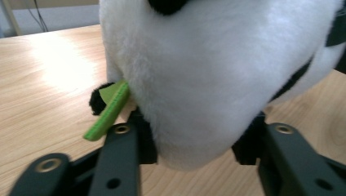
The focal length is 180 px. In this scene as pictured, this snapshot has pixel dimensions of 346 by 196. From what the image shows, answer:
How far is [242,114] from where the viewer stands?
0.07m

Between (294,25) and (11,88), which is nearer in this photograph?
(294,25)

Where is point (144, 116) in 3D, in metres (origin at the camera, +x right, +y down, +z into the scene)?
(-0.014, 0.009, 0.083)

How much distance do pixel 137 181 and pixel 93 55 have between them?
0.986 ft

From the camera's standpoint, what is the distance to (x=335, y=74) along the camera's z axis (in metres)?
0.40

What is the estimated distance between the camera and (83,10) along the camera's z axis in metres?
1.56

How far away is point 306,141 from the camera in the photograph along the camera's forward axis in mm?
64

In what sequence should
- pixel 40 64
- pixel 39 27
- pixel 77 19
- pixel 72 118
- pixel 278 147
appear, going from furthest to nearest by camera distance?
1. pixel 77 19
2. pixel 39 27
3. pixel 40 64
4. pixel 72 118
5. pixel 278 147

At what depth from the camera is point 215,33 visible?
0.06 m

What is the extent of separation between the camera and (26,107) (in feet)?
0.67

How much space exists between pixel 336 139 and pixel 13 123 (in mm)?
402

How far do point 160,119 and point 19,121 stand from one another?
197 mm

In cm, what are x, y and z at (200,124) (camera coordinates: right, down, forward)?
(1.1, 1.0, 7.0)

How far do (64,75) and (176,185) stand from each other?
0.22m

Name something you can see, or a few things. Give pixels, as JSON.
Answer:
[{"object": "green felt leaf", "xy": [107, 112]}]

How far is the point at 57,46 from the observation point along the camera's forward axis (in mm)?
306

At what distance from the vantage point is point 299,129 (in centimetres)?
24.9

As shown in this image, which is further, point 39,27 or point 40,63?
point 39,27
